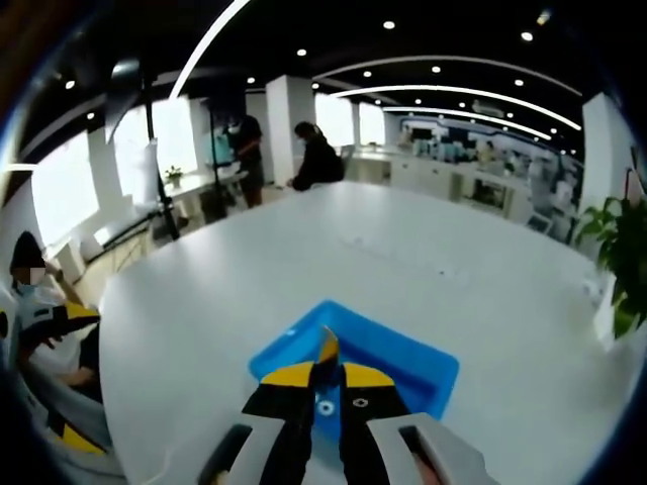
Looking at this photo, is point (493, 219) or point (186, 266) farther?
point (493, 219)

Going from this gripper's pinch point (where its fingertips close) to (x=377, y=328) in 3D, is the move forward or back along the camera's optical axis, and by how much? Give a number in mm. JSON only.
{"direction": "forward", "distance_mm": 87}

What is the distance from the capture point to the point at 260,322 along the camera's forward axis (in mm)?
291

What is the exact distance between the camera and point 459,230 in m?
0.53

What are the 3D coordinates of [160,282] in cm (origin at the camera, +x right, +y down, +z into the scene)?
(-37.7, 5.8, 37.8)

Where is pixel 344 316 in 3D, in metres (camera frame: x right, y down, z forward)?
(0.020, 0.068, 0.237)

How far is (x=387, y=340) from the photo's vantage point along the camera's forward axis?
0.21m

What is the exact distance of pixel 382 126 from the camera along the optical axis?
16.337ft

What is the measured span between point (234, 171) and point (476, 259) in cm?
219.7

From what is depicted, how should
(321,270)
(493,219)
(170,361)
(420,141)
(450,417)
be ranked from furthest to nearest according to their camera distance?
(420,141) > (493,219) > (321,270) > (170,361) > (450,417)

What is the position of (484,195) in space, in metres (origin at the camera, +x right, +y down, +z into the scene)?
(3.034, -1.179, 3.172)

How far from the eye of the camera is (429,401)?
0.563ft

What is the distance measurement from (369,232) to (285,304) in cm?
29.9

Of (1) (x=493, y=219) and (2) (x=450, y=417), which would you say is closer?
(2) (x=450, y=417)

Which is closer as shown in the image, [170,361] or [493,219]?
[170,361]

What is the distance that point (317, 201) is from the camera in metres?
0.78

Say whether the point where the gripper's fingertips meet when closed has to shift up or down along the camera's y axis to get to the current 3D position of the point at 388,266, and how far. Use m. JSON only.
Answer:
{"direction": "up", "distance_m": 0.044}

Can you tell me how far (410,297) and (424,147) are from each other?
467.4 centimetres

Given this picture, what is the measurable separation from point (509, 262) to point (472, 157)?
4.60 metres

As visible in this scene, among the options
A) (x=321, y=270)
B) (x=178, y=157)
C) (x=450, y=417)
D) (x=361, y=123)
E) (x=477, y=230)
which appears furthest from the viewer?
(x=361, y=123)

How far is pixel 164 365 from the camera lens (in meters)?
0.21

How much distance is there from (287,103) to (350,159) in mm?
2166

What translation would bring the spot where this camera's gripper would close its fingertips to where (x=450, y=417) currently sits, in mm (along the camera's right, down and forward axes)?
(127, 109, 25)

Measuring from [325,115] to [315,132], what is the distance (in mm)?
3287

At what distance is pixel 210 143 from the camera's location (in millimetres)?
1325

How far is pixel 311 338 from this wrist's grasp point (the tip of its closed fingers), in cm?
12.1

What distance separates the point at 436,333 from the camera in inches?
10.04
